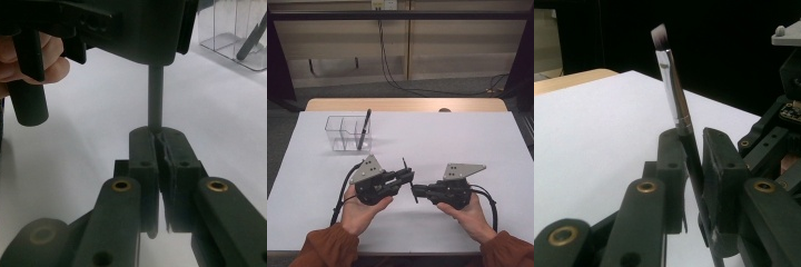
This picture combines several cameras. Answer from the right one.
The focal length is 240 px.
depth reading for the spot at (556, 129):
33.5 centimetres.
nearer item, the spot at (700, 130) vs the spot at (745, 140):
The spot at (745, 140).
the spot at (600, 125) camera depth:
36.6 centimetres.
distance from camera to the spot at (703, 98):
52.4 centimetres.
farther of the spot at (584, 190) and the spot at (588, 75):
The spot at (588, 75).
